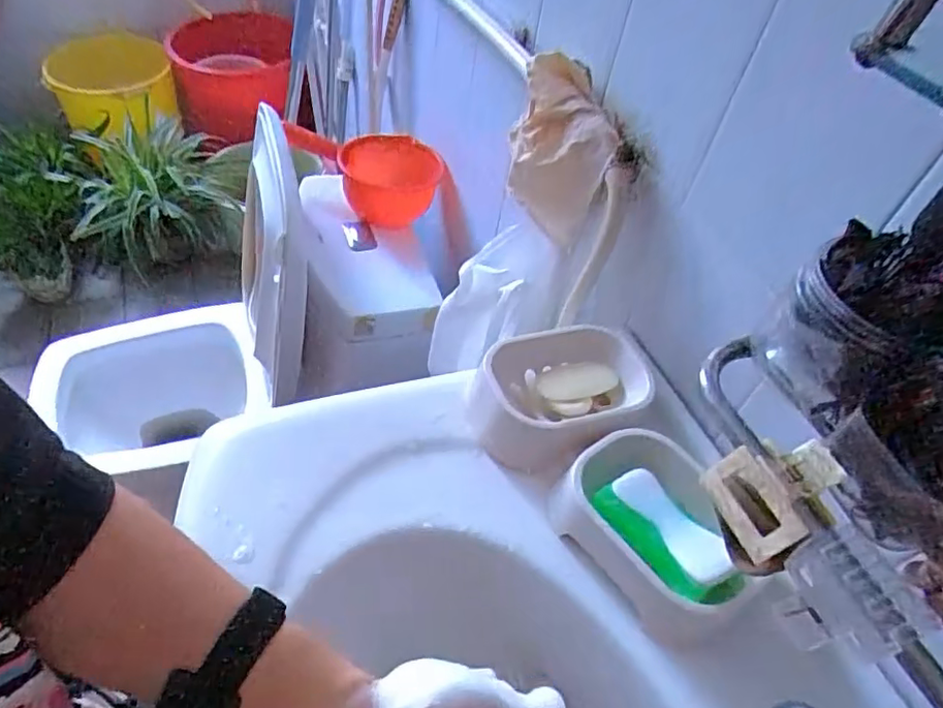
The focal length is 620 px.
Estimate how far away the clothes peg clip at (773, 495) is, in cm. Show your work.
Edge pixels: (701, 478), (843, 478)
Physical size: about 7.1 cm
Size in the image = 843 - 701 = 142 px
Distance = focal length * physical size / size in the image = 620 * 7.1 / 142 = 31.0 cm
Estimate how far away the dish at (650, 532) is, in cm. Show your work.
Edge pixels: (584, 451), (738, 617)
Physical size: about 17.4 cm
Size in the image = sqrt((738 - 584)^2 + (617 - 451)^2) = 226 px
Distance = focal length * physical size / size in the image = 620 * 17.4 / 226 = 47.7 cm
